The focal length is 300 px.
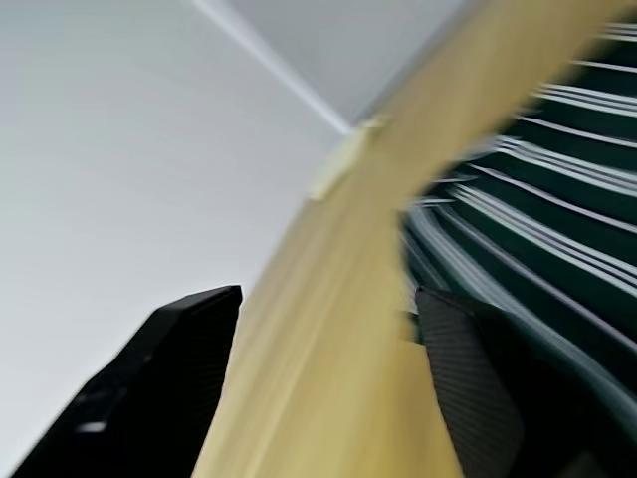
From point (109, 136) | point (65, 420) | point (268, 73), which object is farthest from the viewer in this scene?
point (268, 73)

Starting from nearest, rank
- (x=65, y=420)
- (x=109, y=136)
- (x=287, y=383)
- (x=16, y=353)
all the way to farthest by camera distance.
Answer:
(x=65, y=420)
(x=287, y=383)
(x=16, y=353)
(x=109, y=136)

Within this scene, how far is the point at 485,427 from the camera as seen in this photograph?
0.201ft

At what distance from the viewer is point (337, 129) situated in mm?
822

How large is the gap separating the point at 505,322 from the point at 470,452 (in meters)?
0.030

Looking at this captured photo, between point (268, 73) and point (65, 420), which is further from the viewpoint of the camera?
point (268, 73)

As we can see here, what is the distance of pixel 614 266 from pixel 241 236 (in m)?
0.589

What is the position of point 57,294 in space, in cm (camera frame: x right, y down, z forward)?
(-41.3, 5.6, 46.8)

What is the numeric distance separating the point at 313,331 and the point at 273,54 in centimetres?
72.7

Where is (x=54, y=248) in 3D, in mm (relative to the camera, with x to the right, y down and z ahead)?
(-425, -16, 476)

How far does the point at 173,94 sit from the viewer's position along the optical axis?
24.80 inches

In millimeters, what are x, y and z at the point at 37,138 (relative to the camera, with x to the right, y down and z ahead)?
(-475, -199, 497)

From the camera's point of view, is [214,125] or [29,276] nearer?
[29,276]

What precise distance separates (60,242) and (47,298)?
0.089 metres

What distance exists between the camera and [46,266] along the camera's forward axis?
467 millimetres

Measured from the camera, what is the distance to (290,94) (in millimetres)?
764

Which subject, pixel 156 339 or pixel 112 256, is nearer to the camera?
pixel 156 339

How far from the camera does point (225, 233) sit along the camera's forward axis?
624 millimetres

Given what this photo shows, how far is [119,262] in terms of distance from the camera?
52.0 cm

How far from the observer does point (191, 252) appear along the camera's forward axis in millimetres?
585

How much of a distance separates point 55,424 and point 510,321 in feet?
0.285

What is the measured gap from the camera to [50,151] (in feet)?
1.647

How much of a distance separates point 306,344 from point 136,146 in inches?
20.20
